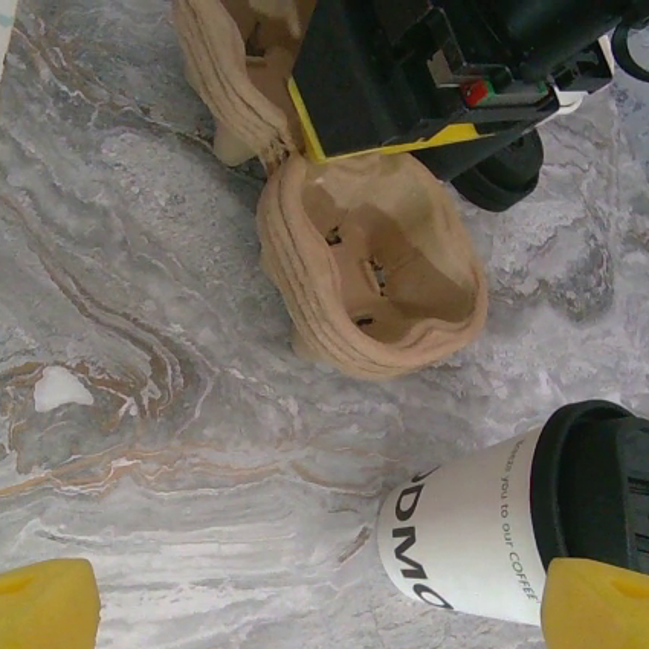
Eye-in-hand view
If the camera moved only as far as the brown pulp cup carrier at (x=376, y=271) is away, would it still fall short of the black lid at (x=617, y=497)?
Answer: no
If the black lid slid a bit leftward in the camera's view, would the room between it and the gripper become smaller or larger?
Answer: smaller
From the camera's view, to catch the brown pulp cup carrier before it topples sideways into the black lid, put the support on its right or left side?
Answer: right
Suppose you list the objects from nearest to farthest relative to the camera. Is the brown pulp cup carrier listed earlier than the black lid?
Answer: no
